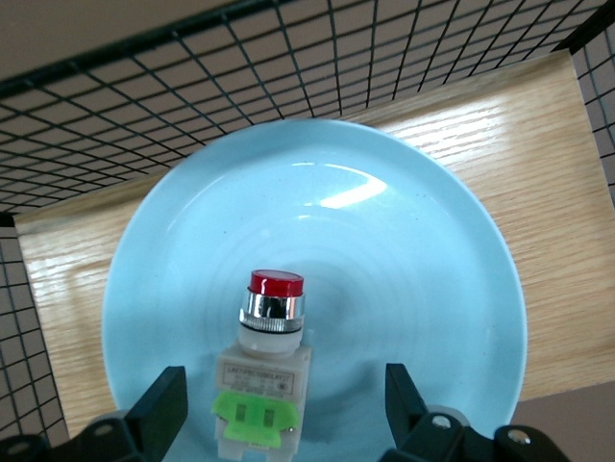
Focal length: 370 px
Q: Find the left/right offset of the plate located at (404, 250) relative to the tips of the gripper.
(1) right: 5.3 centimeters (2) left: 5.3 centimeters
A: 1
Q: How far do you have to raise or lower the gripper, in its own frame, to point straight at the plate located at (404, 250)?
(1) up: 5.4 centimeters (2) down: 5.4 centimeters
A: 1
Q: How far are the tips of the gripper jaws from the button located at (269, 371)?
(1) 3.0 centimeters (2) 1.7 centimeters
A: 2
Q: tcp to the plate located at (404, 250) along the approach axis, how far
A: 1.1 centimeters
